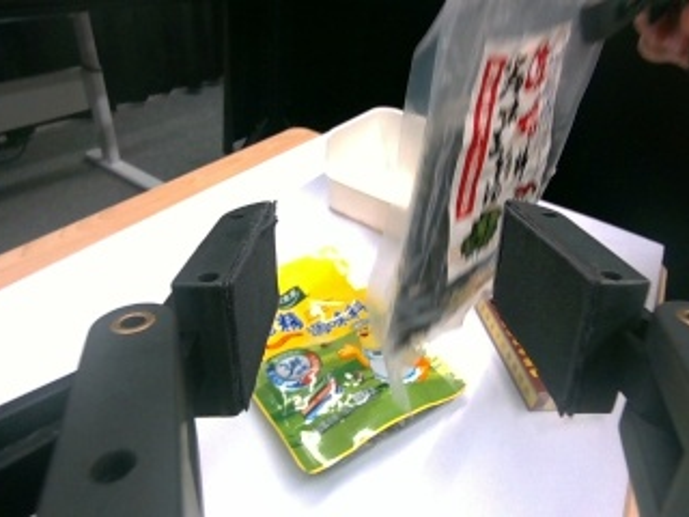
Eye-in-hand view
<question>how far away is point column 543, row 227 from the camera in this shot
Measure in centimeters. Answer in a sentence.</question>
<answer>The camera sees point column 543, row 227 at a depth of 10 centimeters.</answer>
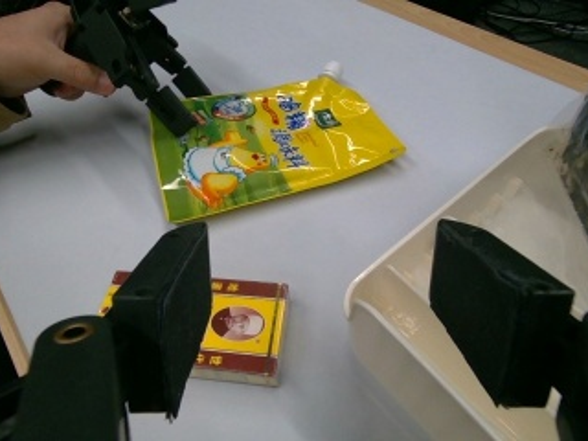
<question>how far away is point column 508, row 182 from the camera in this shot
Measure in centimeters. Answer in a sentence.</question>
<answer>The camera sees point column 508, row 182 at a depth of 30 centimeters.</answer>
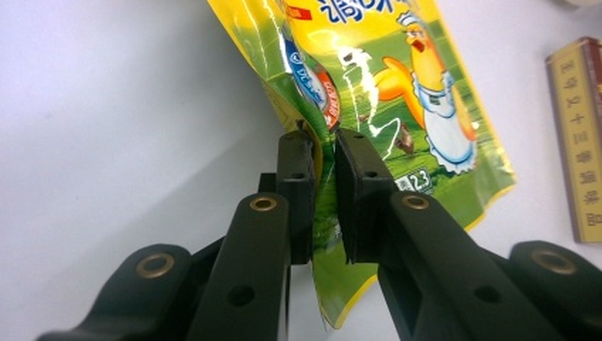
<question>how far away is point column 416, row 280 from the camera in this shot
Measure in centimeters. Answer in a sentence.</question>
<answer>The camera sees point column 416, row 280 at a depth of 6 centimeters.</answer>
